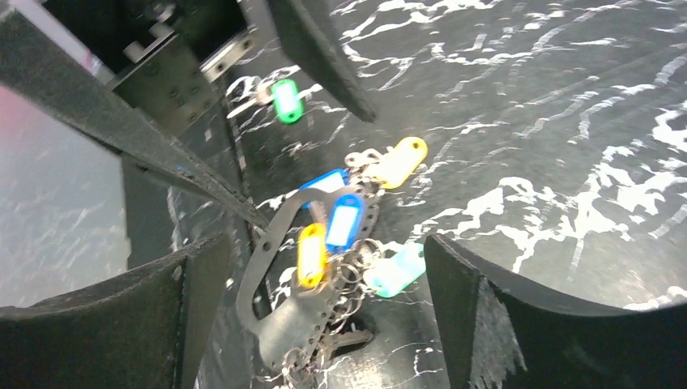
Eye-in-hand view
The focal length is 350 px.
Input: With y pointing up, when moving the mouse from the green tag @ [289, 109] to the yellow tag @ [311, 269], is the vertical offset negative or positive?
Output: negative
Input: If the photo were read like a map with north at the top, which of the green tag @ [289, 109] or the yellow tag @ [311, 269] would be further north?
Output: the green tag
